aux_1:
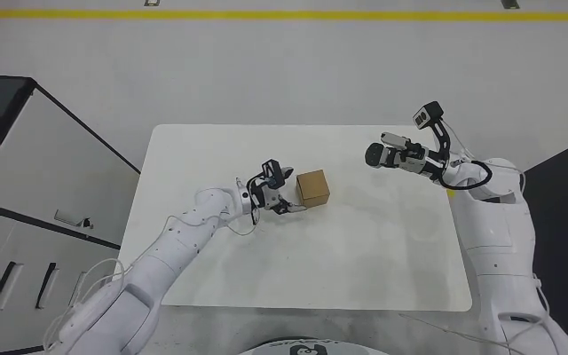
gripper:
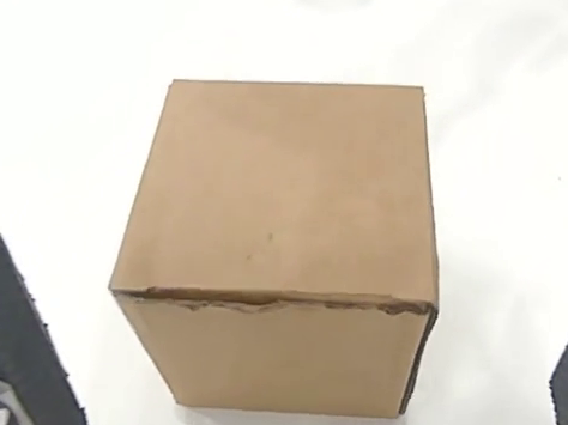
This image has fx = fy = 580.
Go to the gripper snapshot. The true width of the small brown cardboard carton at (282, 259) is 8 cm.
